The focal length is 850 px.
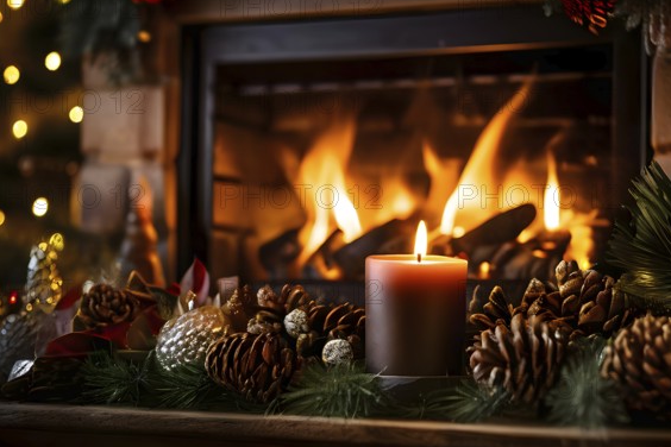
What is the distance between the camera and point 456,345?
83 cm

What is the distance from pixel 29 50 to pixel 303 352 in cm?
103

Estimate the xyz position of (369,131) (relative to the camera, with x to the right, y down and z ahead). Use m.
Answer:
(0.06, -0.18, 1.63)

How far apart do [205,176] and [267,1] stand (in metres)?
0.32

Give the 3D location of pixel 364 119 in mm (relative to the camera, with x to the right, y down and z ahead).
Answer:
(55, -196, 1611)

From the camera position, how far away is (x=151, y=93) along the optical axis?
1.54m

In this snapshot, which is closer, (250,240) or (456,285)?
(456,285)

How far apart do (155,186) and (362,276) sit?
0.41 metres

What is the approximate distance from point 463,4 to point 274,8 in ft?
1.05

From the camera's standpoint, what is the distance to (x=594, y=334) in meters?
0.84

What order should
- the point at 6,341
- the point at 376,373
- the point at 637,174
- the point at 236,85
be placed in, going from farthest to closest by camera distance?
the point at 236,85, the point at 637,174, the point at 6,341, the point at 376,373

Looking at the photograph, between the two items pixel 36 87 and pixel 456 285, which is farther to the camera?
pixel 36 87

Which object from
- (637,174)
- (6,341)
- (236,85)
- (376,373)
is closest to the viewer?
(376,373)

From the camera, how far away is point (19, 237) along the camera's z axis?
1617 millimetres

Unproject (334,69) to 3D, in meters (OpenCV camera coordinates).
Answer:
(0.00, -0.28, 1.55)

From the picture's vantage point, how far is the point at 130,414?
80 centimetres

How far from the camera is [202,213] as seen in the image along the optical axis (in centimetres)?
153

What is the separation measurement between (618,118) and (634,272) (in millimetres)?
465

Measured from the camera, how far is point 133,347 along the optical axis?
38.3 inches

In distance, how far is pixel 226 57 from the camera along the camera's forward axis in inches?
59.6

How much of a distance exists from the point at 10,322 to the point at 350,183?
2.38 feet

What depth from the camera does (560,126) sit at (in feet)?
4.89

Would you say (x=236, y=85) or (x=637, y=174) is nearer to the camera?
(x=637, y=174)
